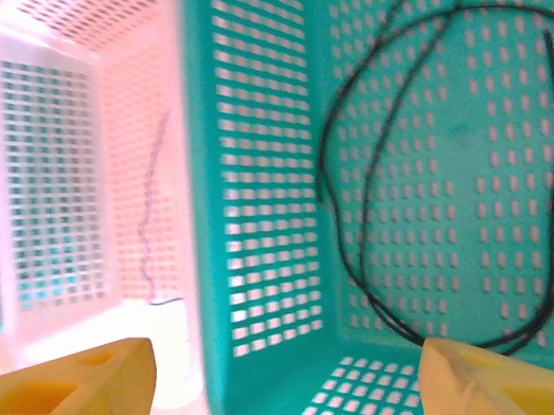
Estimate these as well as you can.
From the lens, the green basket at [263, 219] is about twenty-seven centimetres away.
Pixel [165, 342] appears at a camera distance of forty-two centimetres.
Between the white basket at [52, 167] and pixel [530, 103], the distance is forty-two centimetres.
The camera's distance to the white basket at [52, 167] comes out to forty-three centimetres.
Measured from the camera, the closer of pixel [468, 91] and pixel [326, 250] is pixel [468, 91].
The scene depth at pixel [530, 103] is twenty-three centimetres.
Relative to the camera, pixel [388, 24] sits at a depth of twenty-eight centimetres.
The Euclidean distance from the green basket at [263, 219] to pixel [326, 250] measures six centimetres.
